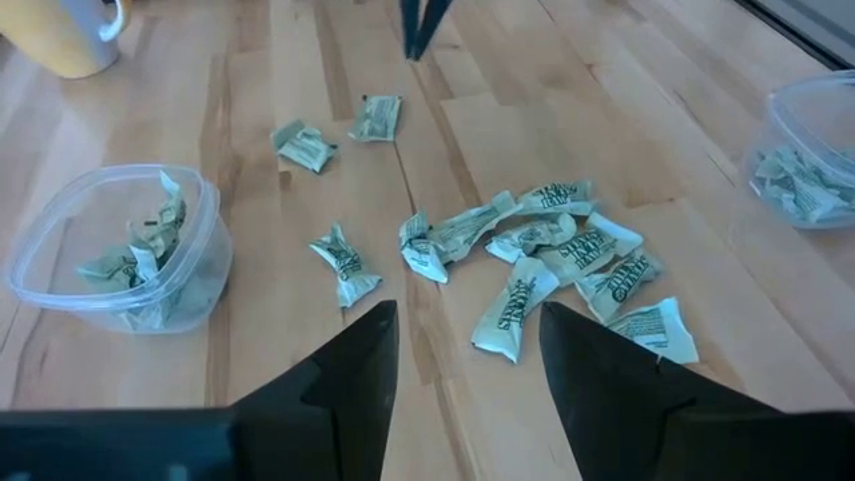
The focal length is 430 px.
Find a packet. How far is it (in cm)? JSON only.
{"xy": [532, 282], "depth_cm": 23.6}
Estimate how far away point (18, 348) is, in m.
0.237
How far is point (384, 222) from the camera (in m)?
0.278
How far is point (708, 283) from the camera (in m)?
0.244
